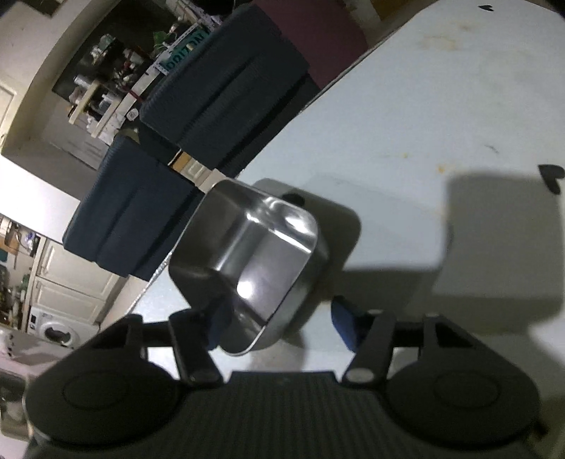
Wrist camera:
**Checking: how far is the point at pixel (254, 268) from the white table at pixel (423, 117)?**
20.7 cm

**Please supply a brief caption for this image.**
Gripper approaching a metal cup on a table

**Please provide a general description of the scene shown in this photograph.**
A shiny metal cup lies on a pale, lightly stained tabletop, with the black fingers of a gripper at the bottom edge of the view. Dark chairs stand beyond the table, and a cluttered room with shelving and a white front-loading appliance is visible in the background. The whole view is tilted.

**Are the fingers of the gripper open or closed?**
Open

